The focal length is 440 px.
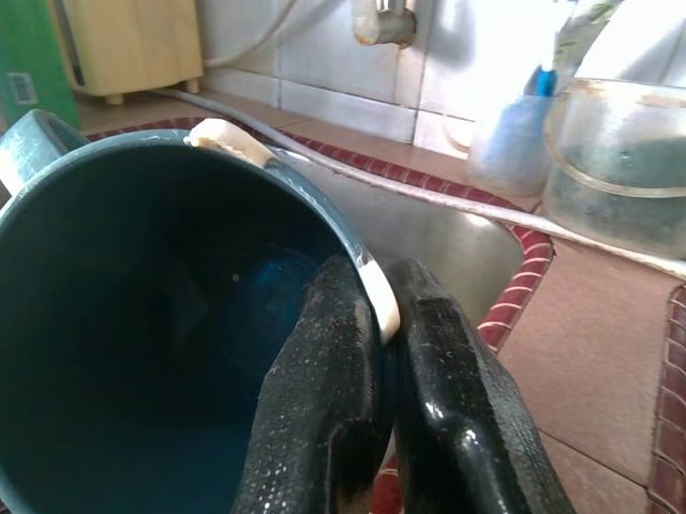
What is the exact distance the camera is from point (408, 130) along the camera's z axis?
18.14 inches

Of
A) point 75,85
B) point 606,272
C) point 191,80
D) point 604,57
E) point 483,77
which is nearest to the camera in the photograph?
point 606,272

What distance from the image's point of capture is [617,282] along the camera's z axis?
0.259m

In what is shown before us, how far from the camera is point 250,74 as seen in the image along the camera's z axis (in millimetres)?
561

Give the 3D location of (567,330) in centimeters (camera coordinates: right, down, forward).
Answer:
(11.4, 4.1, 21.9)

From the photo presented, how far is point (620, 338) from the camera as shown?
8.50 inches

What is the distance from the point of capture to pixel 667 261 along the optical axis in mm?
267

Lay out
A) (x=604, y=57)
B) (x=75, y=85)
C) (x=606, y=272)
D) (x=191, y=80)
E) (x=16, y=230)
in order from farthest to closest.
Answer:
(x=191, y=80), (x=75, y=85), (x=604, y=57), (x=606, y=272), (x=16, y=230)

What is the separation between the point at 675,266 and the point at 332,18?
0.393m

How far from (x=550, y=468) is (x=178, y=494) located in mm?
69

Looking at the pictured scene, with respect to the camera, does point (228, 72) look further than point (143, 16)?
Yes

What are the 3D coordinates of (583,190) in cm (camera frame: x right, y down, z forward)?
(15.4, -3.9, 27.5)

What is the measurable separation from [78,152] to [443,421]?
0.063m

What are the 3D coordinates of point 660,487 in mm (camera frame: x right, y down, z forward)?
(112, 84, 152)

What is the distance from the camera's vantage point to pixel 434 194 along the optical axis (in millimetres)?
356

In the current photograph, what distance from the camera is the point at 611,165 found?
26.1 centimetres

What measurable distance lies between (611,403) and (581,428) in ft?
0.077

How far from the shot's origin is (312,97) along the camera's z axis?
0.520m

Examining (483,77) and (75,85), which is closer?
(483,77)

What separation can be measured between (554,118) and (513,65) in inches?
4.46

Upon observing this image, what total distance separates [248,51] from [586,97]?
419 millimetres

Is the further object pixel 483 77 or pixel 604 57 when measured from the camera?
pixel 483 77

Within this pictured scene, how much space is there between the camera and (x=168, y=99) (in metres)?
0.550
